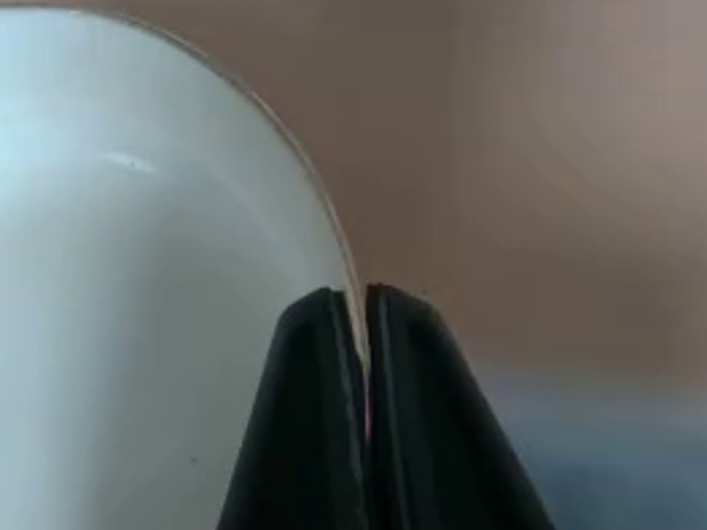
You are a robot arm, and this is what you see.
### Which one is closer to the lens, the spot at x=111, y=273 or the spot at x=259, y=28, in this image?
spot at x=111, y=273

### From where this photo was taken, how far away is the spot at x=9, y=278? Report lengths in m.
0.159

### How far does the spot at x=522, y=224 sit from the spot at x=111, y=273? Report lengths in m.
0.076

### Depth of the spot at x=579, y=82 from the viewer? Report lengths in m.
0.173

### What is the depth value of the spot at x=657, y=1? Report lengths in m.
0.174

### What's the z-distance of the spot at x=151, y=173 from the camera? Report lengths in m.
0.154

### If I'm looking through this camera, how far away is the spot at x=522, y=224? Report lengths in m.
0.167

